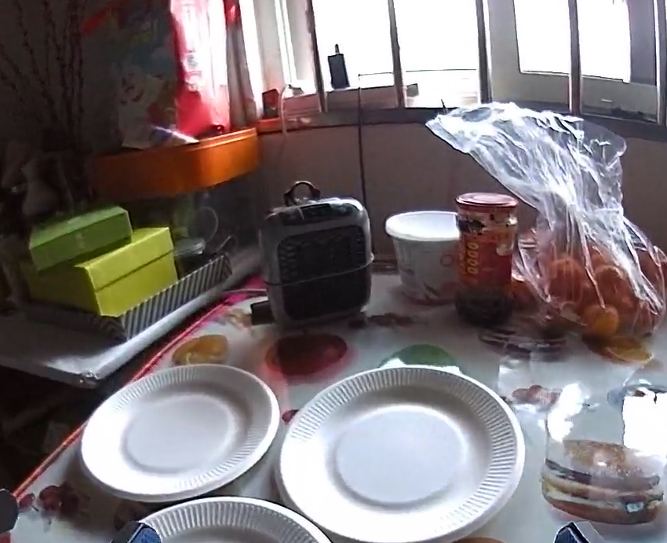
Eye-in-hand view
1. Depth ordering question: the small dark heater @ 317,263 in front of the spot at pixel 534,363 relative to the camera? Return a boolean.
false
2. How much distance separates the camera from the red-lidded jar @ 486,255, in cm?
The camera is 48.2 cm from the red-lidded jar @ 486,255.
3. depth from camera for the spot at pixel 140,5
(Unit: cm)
Looks like 69.3 cm.
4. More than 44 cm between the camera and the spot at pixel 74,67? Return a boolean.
true
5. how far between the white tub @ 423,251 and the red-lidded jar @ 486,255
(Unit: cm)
My estimate is 8.4 cm.
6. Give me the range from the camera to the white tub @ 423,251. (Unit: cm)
Roughly 54.6 cm from the viewpoint.
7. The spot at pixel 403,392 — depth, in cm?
37.9 cm from the camera.
